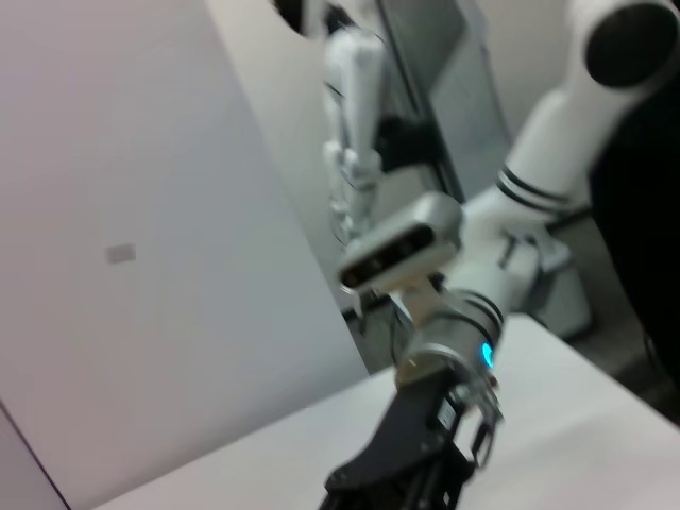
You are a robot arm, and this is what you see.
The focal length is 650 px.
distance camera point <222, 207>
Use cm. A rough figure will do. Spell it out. Seventy-five centimetres.
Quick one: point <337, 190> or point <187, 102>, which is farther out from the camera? Point <337, 190>.
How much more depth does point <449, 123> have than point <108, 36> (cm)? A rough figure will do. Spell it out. One hundred thirty-six centimetres.
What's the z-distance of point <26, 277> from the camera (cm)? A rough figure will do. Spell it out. Seventy-two centimetres.
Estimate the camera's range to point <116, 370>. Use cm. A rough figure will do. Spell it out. Seventy-seven centimetres.
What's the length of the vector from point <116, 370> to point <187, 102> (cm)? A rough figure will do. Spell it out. Thirty-two centimetres.
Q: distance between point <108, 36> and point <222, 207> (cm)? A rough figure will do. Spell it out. Twenty-one centimetres.
